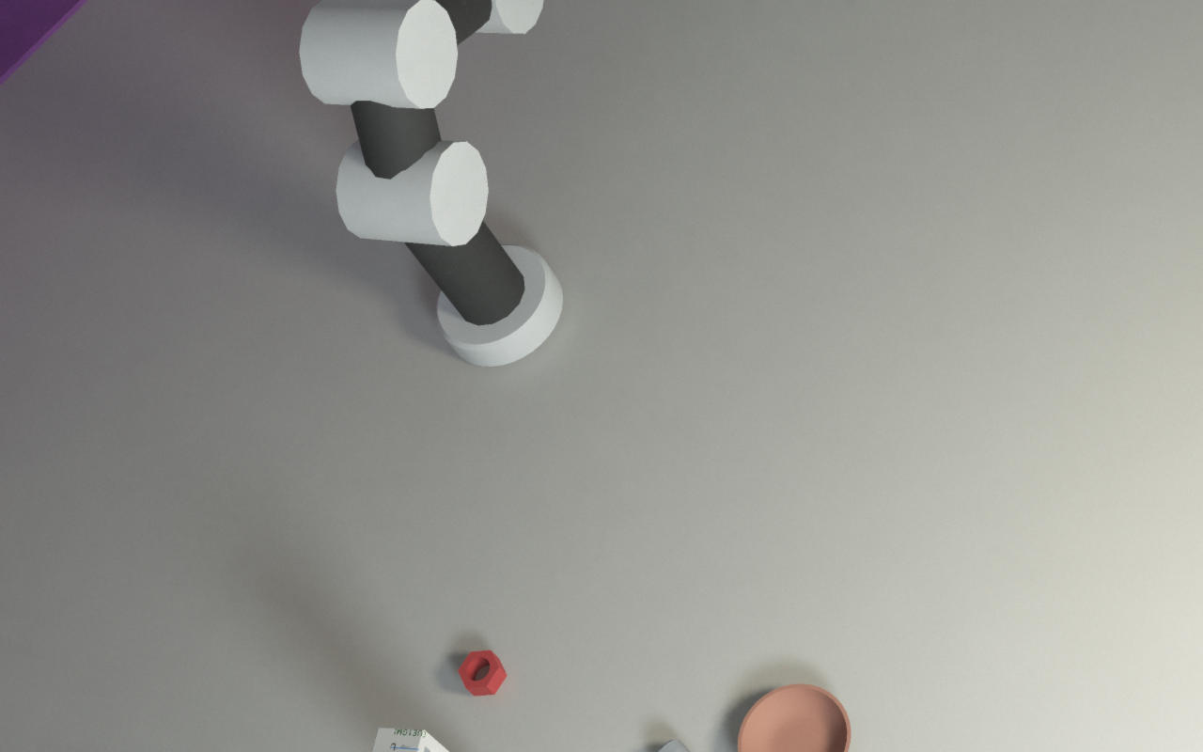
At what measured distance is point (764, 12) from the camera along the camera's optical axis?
196.3 centimetres

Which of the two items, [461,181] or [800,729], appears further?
[461,181]

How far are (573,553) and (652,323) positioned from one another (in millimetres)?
226

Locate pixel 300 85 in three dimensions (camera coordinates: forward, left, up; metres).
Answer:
(2.160, 0.315, 0.304)

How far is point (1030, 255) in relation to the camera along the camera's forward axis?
1705 millimetres

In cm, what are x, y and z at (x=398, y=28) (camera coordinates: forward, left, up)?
(161.5, 15.9, 27.1)

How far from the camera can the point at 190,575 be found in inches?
73.42

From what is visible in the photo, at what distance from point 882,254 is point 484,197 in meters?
0.341

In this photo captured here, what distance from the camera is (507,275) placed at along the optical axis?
1817 millimetres

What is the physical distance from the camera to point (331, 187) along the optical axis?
81.15 inches

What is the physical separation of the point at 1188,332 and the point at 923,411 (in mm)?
215

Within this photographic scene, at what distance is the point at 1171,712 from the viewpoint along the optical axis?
1458 mm

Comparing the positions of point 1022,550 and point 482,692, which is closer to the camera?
point 1022,550

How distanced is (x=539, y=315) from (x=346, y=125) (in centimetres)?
39.5

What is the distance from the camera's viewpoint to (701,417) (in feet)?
5.721

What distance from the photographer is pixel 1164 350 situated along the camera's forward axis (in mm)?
1611
